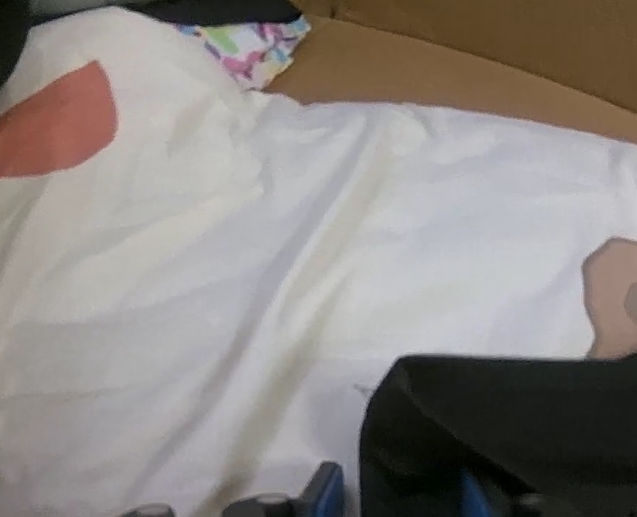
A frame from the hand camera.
Q1. What's the depth to the spot at (497, 424)? Roughly is fine. Tell me briefly.
A1. Maybe 15 centimeters.

Q2. Kindly provide the distance between the spot at (133, 499) and the spot at (415, 461). Roughly is fine. Tell me briefly.
A2. Straight line: 9 centimeters.

Q3. the depth at the spot at (415, 461)? Roughly is fine. Tell me briefly.
A3. 14 centimeters from the camera.

Q4. How far does the spot at (454, 92) lie from the point of view of this shot? Roughly is fine. Tell me briefly.
A4. Estimated at 36 centimeters.

Q5. distance from camera to the spot at (324, 186)? Roughly is fine. Tell me briefly.
A5. Roughly 24 centimeters from the viewpoint.

Q6. How much more distant from the viewpoint is the spot at (29, 195) than the spot at (133, 499)? Roughly is fine. Tell me briefly.
A6. 5 centimeters.

Q7. How far does the camera sit from the spot at (360, 82)? Roughly is fine. Tell me briefly.
A7. Somewhere near 36 centimeters.

Q8. Distance, the spot at (360, 82) to the spot at (324, 186)? Roughly is fine. Tell me briefly.
A8. I'd say 16 centimeters.

